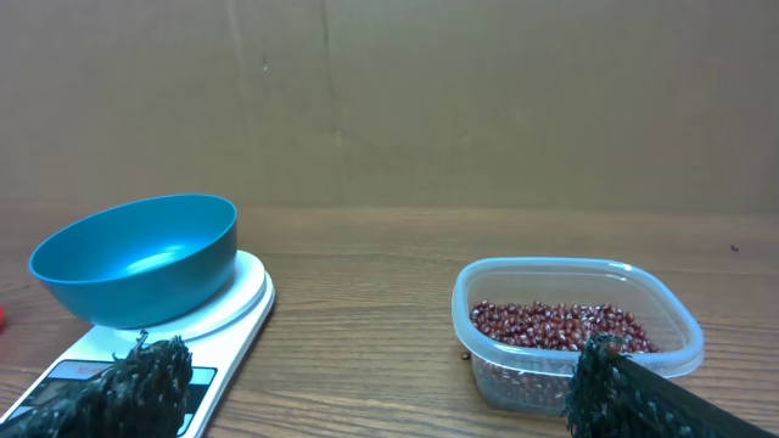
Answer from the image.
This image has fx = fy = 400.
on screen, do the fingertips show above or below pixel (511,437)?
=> above
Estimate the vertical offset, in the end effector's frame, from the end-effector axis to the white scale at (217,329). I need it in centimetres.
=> down by 16 cm
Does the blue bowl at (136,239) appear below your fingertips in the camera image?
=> no
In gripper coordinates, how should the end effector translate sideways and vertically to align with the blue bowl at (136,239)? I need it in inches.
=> left by 11 in; down by 5 in
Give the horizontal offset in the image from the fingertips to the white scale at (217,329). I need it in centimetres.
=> left by 15 cm
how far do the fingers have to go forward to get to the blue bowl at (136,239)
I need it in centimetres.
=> ~30 cm
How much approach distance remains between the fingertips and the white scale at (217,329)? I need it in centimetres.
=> ~20 cm
